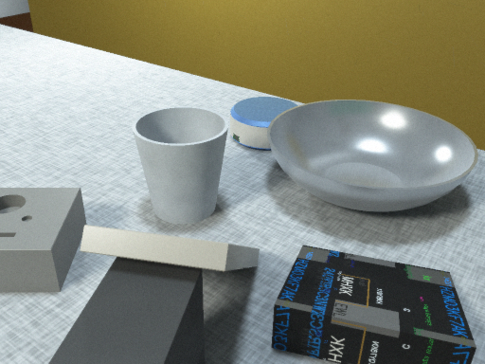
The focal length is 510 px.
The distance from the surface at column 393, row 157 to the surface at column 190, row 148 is 249 millimetres.
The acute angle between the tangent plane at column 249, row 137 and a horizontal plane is 90 deg.
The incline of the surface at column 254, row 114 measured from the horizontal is 0 deg.
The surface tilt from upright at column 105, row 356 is 90 deg.
